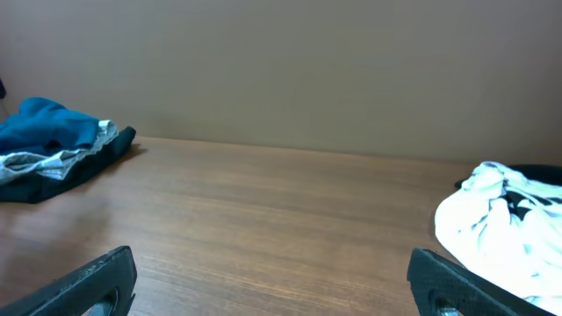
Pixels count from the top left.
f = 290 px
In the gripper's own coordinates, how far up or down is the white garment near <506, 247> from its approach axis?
16.9 centimetres down.

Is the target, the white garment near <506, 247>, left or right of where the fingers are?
Right.

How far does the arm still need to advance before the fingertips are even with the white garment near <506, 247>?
19.5 centimetres.

